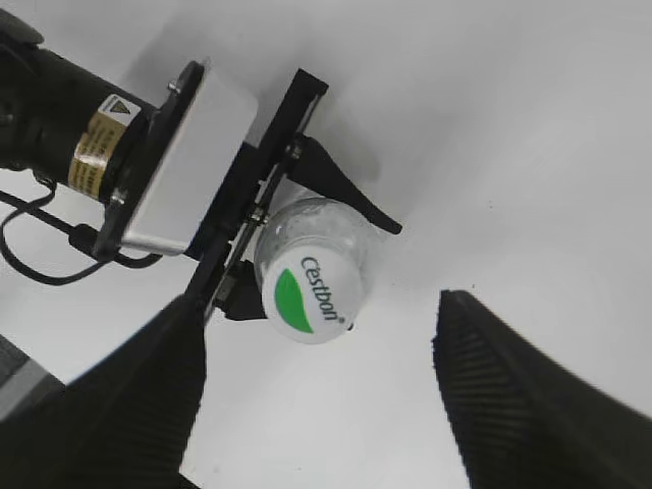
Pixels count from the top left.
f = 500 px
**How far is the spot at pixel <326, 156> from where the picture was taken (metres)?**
Approximately 0.26 m.

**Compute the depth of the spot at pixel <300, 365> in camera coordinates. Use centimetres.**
Close to 34 cm.

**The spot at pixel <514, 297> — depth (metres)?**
Roughly 0.33 m from the viewpoint.

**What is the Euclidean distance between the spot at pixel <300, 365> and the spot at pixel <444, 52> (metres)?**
0.23 m

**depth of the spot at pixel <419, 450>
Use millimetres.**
340 mm from the camera.

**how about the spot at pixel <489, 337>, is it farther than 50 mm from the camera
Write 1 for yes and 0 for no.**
1

